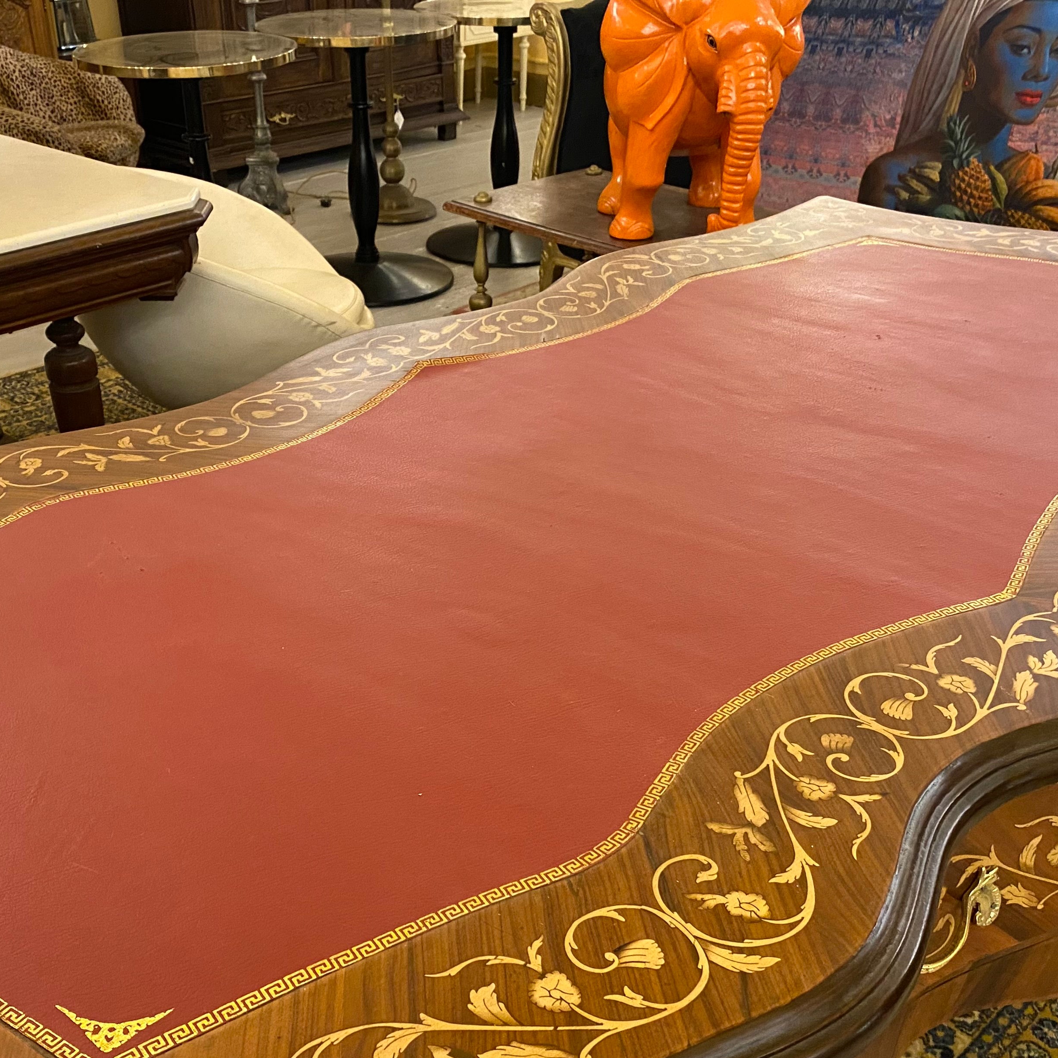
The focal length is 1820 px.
Q: Depth to the elephant trunk located at <744, 123>, please. Report lengths in cm. Tell me briefly.
A: 401 cm from the camera.
Q: how long the elephant trunk located at <744, 123> is in cm? Tell me briefly.
A: About 40 cm, I think.
